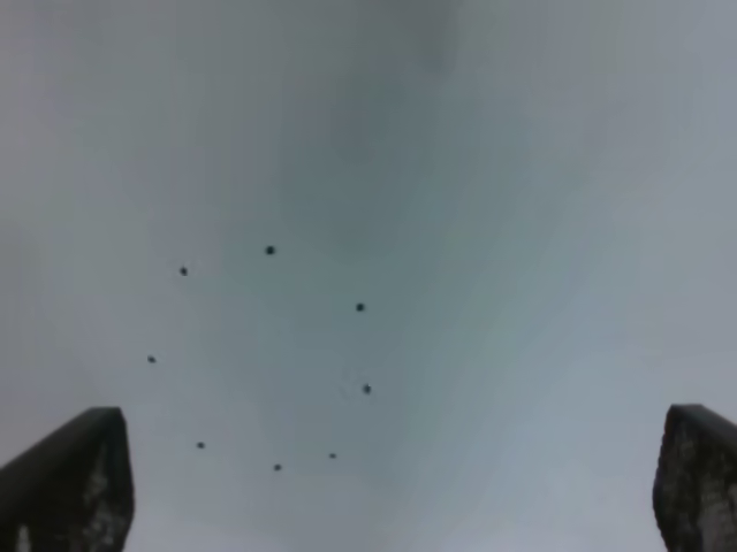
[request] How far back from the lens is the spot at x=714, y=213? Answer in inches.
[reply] Close to 8.9 in.
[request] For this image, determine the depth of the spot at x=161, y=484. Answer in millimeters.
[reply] Roughly 257 mm from the viewpoint.
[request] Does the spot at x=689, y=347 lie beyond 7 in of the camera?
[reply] yep
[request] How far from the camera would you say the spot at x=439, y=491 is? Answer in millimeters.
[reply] Looks like 254 mm.
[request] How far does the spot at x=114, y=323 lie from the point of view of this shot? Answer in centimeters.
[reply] Approximately 24.2 cm.
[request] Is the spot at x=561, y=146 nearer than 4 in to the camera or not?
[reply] nope
